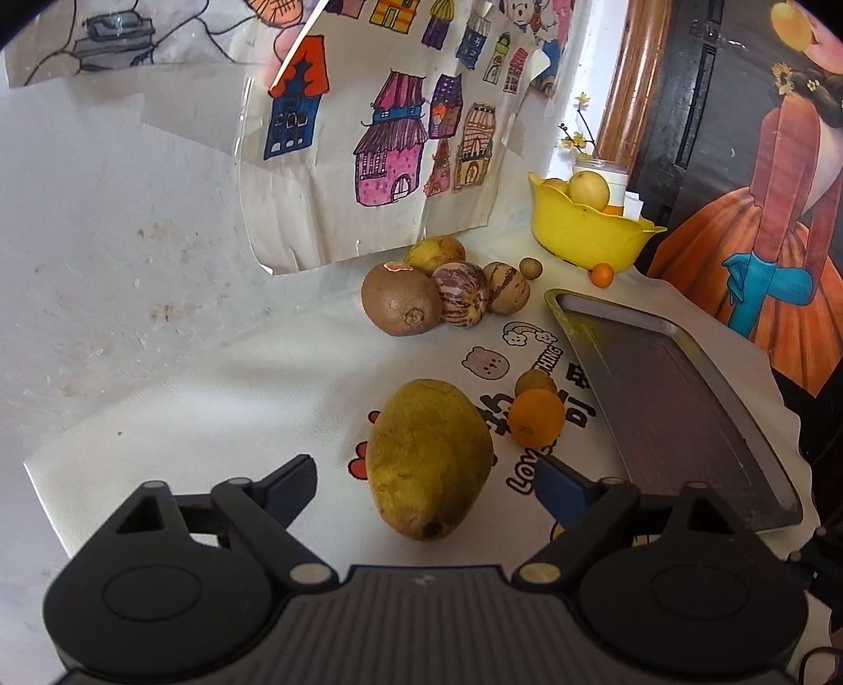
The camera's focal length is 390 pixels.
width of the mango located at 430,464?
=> approx. 5.1cm
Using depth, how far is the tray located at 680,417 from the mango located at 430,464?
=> approx. 25.8cm
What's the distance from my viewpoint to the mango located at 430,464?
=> approx. 13.9cm
